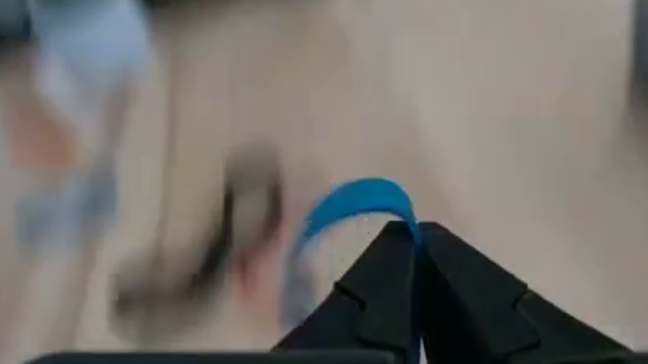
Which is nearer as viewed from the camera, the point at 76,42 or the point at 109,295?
the point at 109,295

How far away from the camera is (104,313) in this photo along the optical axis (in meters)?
0.332

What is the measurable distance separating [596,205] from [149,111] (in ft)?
1.213

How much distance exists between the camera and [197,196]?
0.388m

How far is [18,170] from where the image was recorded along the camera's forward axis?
1.515 feet

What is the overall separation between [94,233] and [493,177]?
0.276 m

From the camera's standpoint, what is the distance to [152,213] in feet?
1.270

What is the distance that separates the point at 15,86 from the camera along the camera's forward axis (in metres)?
0.578

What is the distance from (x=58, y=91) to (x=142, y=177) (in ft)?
0.660

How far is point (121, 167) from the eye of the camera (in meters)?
0.433

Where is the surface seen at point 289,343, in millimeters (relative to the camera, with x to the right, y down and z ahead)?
(-4, 18, 62)

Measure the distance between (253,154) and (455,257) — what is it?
33.4cm

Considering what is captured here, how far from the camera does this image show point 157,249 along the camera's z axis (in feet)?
1.180

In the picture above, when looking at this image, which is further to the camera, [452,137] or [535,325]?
[452,137]

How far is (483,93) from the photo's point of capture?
1.307ft

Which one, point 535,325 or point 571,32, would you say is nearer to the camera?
point 535,325

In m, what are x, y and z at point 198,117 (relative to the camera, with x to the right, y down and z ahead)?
(-0.106, -0.055, 0.459)
